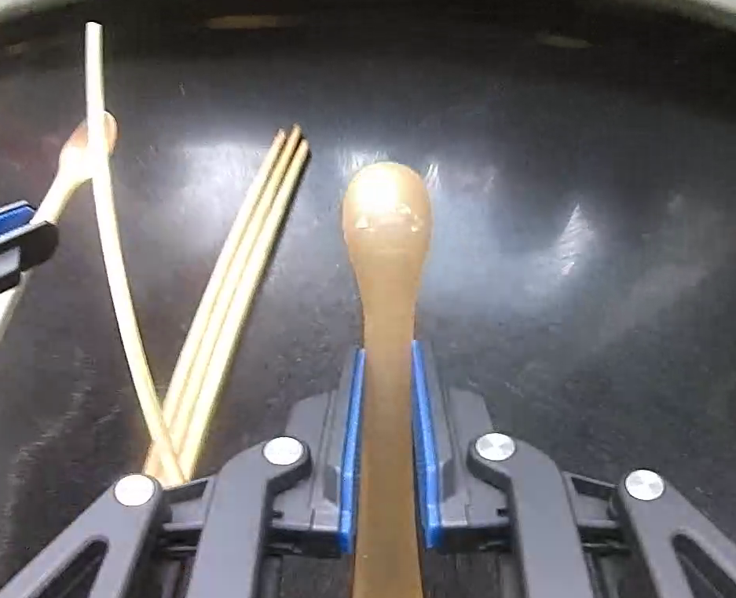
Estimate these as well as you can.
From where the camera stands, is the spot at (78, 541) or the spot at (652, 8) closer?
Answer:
spot at (78, 541)
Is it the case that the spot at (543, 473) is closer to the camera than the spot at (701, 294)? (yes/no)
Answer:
Yes.
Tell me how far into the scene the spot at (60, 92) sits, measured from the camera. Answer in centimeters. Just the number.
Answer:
27.9
